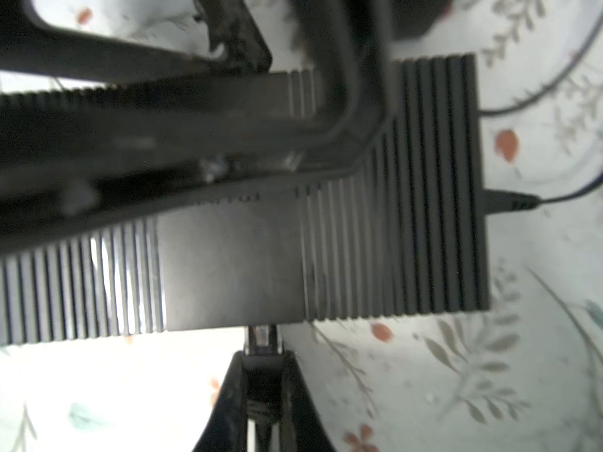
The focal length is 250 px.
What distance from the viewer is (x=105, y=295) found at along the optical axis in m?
0.063

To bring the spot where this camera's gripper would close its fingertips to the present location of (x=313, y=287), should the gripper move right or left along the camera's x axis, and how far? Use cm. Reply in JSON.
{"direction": "right", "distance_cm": 1.8}

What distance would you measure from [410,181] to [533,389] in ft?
0.293

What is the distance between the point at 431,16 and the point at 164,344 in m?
0.162

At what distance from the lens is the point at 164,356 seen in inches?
3.73

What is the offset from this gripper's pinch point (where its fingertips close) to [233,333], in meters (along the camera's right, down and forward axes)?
(-0.012, -0.009, 0.003)

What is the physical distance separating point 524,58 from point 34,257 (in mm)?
179

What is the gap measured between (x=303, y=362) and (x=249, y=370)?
0.085 ft

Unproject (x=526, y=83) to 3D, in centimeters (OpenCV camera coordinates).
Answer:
(8.5, -5.1, 11.0)

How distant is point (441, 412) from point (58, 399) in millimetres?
148

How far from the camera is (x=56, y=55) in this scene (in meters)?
0.054

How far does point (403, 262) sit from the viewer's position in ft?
0.244

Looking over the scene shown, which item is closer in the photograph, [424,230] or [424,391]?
[424,230]

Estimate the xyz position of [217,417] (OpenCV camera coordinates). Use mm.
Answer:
(-21, 44, 61)

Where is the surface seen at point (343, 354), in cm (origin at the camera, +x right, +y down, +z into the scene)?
(1.5, 4.5, 10.0)

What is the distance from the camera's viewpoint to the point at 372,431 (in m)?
0.100

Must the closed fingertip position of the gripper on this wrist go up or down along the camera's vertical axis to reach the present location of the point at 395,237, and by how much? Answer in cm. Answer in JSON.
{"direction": "up", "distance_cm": 4.6}

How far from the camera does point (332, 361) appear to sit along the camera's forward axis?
100 mm

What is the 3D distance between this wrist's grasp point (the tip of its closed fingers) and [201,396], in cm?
2.8

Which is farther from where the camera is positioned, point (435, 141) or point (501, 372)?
point (501, 372)

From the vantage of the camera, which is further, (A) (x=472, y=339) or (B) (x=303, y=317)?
(A) (x=472, y=339)

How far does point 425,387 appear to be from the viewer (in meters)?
0.102

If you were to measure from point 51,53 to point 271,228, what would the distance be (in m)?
0.068

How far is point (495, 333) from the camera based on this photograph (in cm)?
10.5

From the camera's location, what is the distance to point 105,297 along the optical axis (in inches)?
2.49
